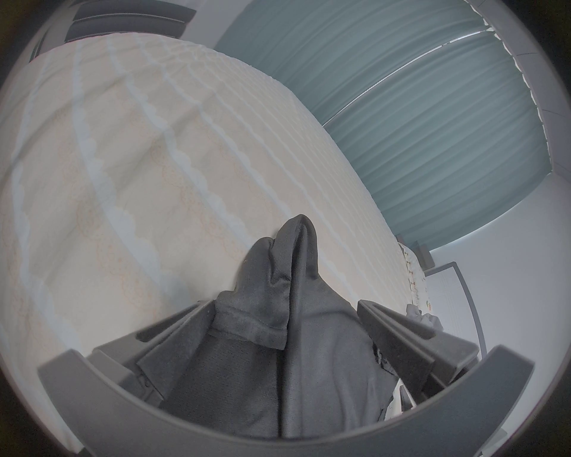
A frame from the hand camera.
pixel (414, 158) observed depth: 100 centimetres
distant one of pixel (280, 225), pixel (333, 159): pixel (333, 159)
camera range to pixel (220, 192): 14 centimetres
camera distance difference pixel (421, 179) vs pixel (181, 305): 97 centimetres
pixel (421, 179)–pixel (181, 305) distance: 168 centimetres
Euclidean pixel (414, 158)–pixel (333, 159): 102 centimetres
